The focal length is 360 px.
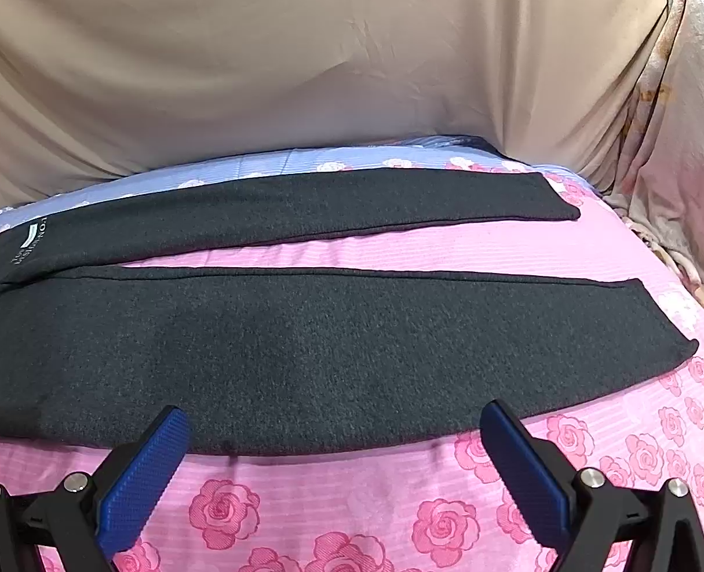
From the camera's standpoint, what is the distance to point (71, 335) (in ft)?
0.682

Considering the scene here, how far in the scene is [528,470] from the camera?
2.96 inches

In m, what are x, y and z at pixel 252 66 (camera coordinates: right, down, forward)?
(-0.120, -0.276, 0.376)

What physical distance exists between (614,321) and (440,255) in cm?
16.4

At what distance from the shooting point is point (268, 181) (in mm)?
405

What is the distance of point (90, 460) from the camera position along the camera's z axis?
0.138 meters

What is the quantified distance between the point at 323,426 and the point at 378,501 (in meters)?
0.047

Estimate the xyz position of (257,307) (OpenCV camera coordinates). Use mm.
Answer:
(-65, 15, 241)

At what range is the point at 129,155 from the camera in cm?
45.9

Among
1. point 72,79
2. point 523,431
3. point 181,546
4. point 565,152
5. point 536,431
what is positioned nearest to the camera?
point 523,431

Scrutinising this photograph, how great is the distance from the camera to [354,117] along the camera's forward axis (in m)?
0.486

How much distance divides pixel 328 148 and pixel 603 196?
0.508m

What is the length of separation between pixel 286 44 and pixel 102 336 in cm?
37.8

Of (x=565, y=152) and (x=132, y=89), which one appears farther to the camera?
(x=565, y=152)

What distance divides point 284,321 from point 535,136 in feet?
1.652

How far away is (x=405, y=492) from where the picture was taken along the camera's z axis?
14.5 centimetres

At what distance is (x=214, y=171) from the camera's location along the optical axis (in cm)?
45.9

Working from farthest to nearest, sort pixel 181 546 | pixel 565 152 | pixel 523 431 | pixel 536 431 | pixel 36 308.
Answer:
pixel 565 152 → pixel 36 308 → pixel 536 431 → pixel 181 546 → pixel 523 431

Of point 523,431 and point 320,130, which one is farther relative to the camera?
point 320,130

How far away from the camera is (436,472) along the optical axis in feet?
0.503

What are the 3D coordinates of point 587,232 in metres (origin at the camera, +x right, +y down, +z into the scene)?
(0.291, -0.069, 0.370)

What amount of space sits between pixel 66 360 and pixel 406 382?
0.230 metres
